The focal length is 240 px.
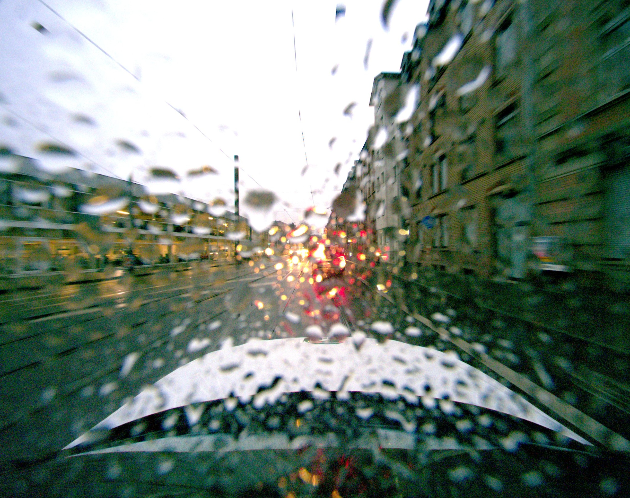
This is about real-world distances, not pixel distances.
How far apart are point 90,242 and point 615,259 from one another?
27.4 meters

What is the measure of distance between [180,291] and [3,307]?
44.9 ft

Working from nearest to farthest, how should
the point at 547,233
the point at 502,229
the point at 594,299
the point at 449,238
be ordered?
1. the point at 594,299
2. the point at 547,233
3. the point at 502,229
4. the point at 449,238

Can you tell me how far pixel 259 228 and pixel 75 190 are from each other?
120 feet

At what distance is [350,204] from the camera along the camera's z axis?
46.8 m

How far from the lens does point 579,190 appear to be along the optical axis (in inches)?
255

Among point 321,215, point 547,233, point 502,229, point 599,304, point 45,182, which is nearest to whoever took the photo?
point 599,304

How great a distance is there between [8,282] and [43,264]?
165 centimetres

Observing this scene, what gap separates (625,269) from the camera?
5.65 metres

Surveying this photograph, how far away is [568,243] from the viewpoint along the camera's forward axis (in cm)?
655

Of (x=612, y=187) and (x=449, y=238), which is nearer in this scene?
(x=612, y=187)

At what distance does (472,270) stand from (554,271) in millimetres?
4569

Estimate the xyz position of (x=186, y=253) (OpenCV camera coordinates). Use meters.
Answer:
(-14.32, 0.68, 25.35)

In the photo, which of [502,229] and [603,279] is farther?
[502,229]

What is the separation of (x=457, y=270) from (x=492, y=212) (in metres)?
3.39

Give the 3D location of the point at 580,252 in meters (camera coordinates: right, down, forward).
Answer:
(7.26, 0.13, 6.57)

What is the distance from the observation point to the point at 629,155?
539 centimetres

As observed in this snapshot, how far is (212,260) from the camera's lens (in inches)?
1169

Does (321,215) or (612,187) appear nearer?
(612,187)

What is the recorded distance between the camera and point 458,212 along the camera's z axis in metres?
12.0

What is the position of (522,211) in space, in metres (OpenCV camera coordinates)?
(7.44, -1.32, 8.63)

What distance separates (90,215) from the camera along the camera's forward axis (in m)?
17.2

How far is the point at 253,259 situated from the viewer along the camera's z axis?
3149cm
